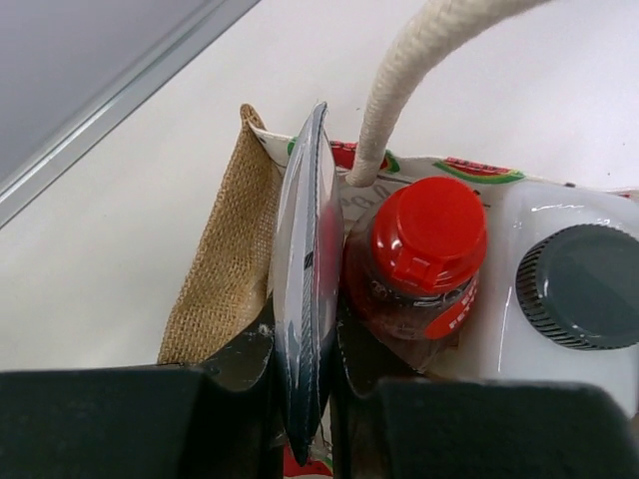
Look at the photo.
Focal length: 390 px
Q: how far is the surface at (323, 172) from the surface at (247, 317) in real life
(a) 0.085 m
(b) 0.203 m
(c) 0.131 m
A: a
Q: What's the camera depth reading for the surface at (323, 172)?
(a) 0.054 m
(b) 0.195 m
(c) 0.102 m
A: c
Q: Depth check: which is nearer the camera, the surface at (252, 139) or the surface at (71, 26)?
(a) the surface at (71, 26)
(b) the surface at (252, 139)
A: b
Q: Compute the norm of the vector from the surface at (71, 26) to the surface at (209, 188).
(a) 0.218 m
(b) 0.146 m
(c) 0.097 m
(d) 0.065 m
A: a
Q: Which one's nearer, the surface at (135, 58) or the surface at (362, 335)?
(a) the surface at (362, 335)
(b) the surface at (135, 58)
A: a
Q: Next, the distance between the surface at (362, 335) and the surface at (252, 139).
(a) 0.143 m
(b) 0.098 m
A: b
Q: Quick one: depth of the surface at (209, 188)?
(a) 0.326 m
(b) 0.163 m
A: a
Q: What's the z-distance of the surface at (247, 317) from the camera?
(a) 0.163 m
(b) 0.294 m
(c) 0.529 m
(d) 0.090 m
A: a
